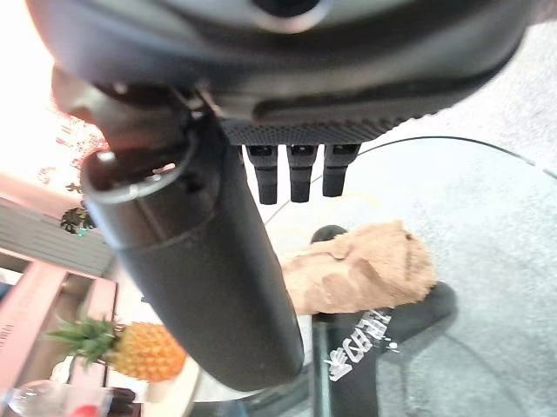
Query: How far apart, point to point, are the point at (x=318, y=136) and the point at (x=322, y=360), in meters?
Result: 0.353m
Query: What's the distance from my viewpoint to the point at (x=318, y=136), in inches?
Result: 2.8in
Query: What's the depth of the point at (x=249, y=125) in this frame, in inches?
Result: 2.7in
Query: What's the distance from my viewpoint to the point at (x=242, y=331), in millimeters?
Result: 88mm
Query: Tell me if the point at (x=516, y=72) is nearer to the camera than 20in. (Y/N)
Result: N
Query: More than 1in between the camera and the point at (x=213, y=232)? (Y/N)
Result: Y
